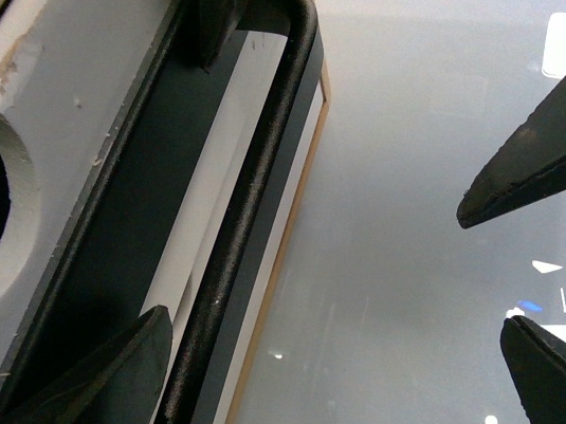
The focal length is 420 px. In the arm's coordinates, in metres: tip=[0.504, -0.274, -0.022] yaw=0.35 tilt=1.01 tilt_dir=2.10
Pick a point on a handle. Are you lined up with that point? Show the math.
Handle: pixel (279, 8)
Going straight down, the gripper lands at: (379, 389)
Error right in the picture ≈ -0.009 m
Error up in the picture ≈ 0.084 m
Picture right, in the arm's axes = (cos(yaw), sin(yaw)) = (cos(0.35), sin(0.35)) = (0.939, 0.343)
Picture up, in the arm's axes = (-sin(yaw), cos(yaw)) = (-0.343, 0.939)
Move = error right × picture right + error up × picture up = -0.009 × (0.939, 0.343) + 0.084 × (-0.343, 0.939) = (-0.037, 0.076) m
Target = tip + move = (0.504, -0.274) + (-0.037, 0.076) = (0.467, -0.198) m
Distance to move = √((-0.037)² + 0.076²) = 0.085 m
Lined up (within 0.02 m)? 0.085 ≥ 0.02, so no
